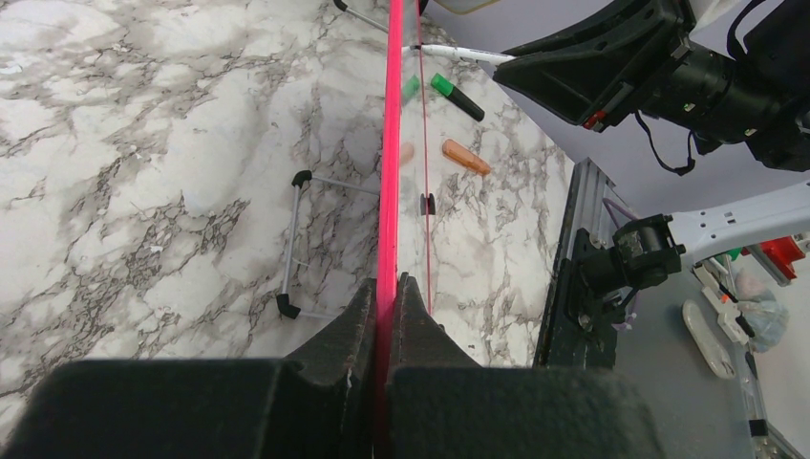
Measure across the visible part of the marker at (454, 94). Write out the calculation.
Physical size ≈ 10.4 cm
Edge pixels: (433, 78), (482, 117)
Size in the image = √((482 − 433)² + (117 − 78)²) = 63 px
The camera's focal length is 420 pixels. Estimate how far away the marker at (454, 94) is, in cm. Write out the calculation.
Distance from the camera = focal length × physical size / size in the image = 420 × 10.4 / 63 = 69.3 cm
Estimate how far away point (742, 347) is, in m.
0.905
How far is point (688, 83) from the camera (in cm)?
29.8
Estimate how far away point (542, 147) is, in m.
0.778
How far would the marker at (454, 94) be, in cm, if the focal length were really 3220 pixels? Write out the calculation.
Distance from the camera = focal length × physical size / size in the image = 3220 × 10.4 / 63 = 531.6 cm
